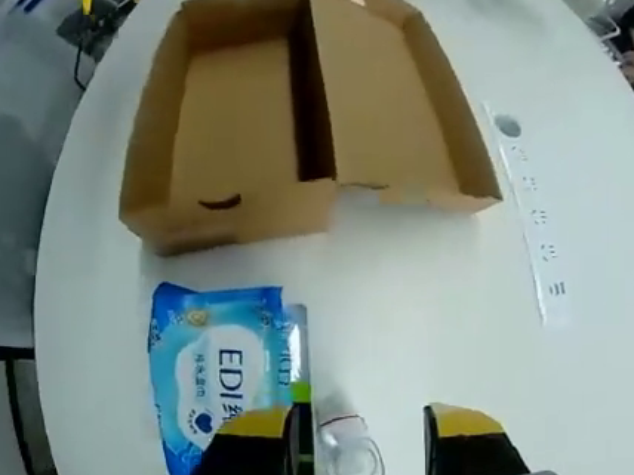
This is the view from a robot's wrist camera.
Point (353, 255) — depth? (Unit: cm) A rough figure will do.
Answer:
27cm
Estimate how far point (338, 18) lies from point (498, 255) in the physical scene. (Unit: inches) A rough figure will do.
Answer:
12in
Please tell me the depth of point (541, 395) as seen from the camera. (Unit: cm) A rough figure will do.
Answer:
23cm
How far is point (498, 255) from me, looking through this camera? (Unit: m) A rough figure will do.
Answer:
0.28m
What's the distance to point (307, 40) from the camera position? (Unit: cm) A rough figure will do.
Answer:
29cm
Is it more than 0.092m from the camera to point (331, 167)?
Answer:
yes
